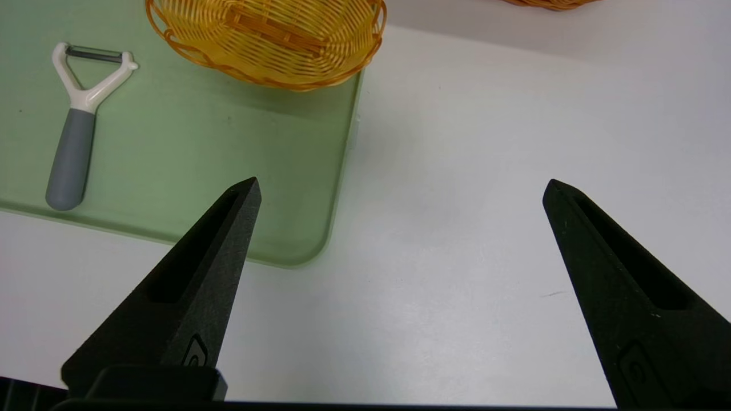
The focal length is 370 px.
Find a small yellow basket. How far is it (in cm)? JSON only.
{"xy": [268, 40], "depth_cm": 31.3}
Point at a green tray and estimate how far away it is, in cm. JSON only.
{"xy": [228, 172], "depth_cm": 32.4}
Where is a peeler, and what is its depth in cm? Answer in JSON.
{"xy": [75, 137], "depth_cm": 30.8}
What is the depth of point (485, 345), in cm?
31.6
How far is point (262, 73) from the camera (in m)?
0.294
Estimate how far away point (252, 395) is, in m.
0.317
